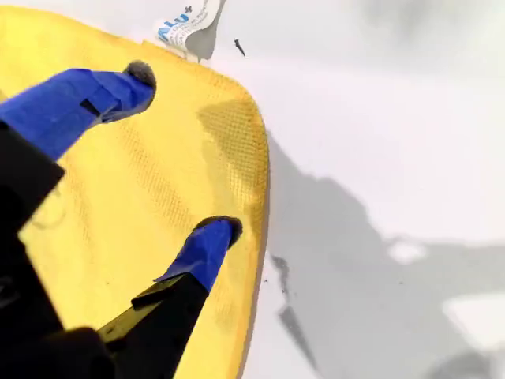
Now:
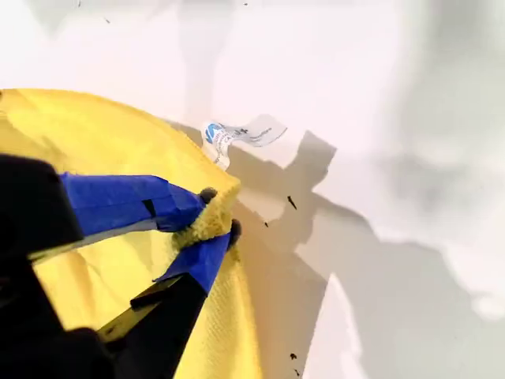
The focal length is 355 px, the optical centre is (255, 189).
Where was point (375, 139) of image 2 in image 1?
out of view
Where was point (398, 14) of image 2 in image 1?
out of view
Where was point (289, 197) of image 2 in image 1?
[236, 40]
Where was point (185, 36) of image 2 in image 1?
out of view
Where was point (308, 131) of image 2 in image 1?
out of view
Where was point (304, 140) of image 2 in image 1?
out of view
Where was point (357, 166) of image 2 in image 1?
out of view
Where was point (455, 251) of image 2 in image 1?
[429, 90]
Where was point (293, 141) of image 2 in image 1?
out of view
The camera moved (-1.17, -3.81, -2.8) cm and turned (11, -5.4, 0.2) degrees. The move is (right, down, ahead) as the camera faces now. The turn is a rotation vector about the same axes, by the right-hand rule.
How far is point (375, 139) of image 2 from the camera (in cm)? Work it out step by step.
Match in image 1: out of view, so can't triangulate
Depth by eye: about 17.5 cm
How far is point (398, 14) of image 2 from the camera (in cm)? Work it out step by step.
Match in image 1: out of view, so can't triangulate
Depth by eye: about 17.0 cm
